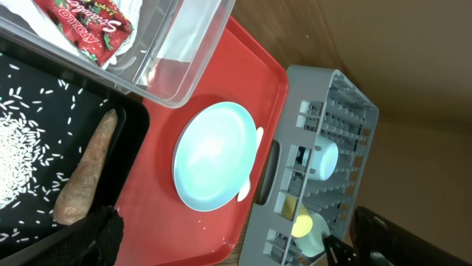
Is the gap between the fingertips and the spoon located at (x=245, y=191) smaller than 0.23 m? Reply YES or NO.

NO

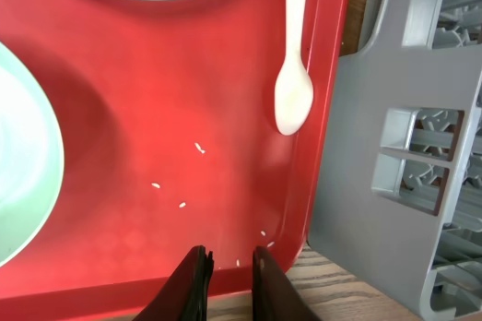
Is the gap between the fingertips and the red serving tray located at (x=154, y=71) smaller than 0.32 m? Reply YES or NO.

YES

